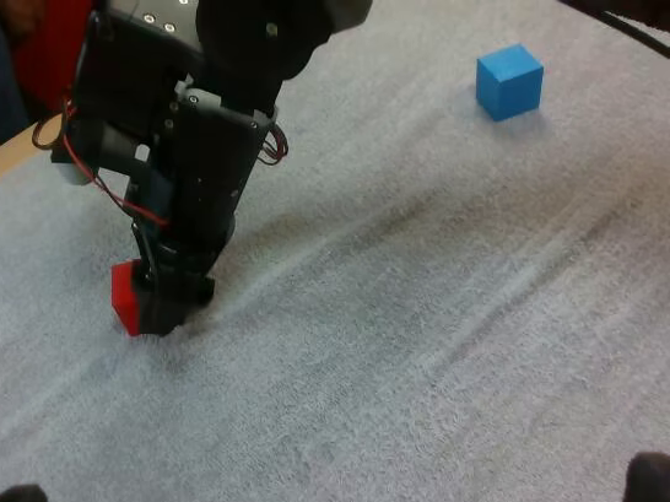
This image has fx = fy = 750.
Prompt: how wide the blue cube is (inches)? A rough figure will do. Leave out the unit.
Response: 2

